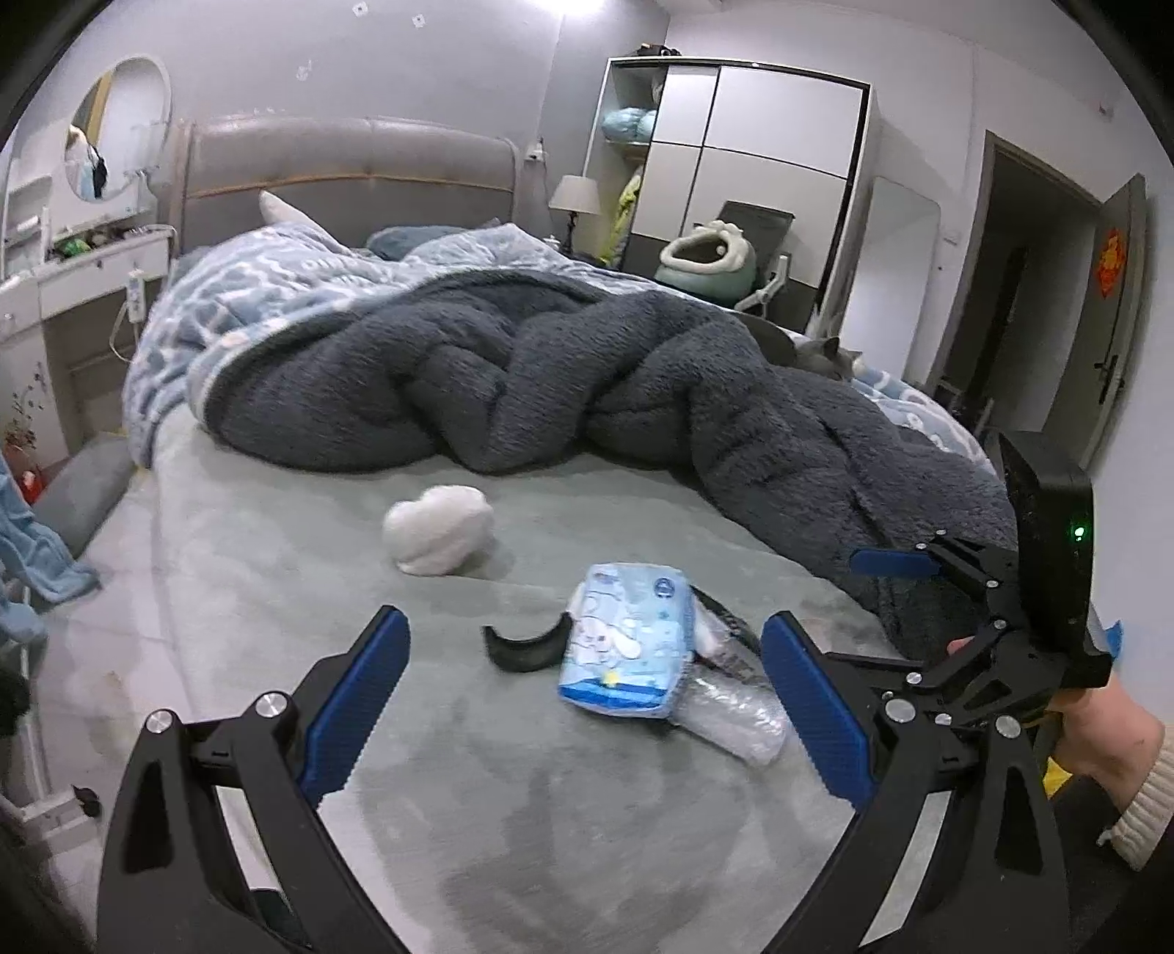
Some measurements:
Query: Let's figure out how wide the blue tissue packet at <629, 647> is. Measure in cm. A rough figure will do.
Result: 6
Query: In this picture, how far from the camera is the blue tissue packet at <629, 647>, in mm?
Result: 211
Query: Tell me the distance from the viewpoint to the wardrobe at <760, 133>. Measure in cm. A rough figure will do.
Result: 157
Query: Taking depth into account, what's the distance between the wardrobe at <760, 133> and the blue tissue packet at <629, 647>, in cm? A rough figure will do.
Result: 240
